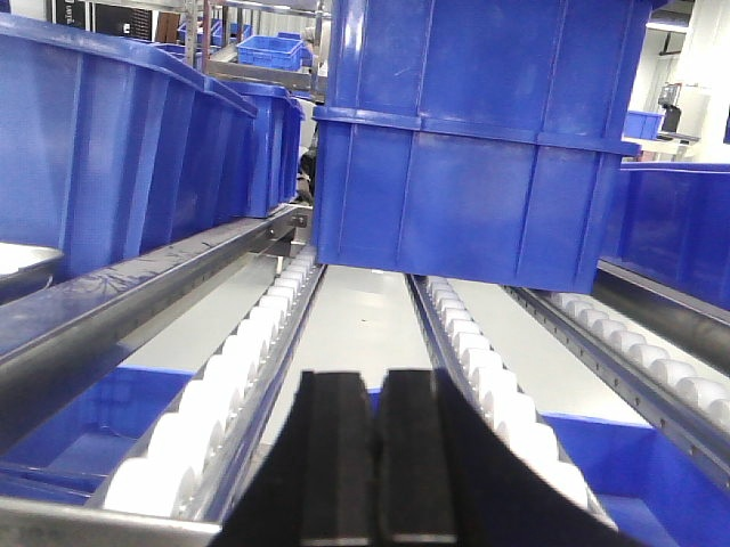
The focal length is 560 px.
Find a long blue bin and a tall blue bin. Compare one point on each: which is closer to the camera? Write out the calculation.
Long blue bin: pixel (127, 137), depth ≈ 38.5 cm
Tall blue bin: pixel (479, 194), depth ≈ 61.5 cm
Compare the depths: 38.5 < 61.5
Closer to the camera: long blue bin
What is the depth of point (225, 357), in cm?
33.0
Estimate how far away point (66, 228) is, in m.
0.389
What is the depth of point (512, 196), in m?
0.611
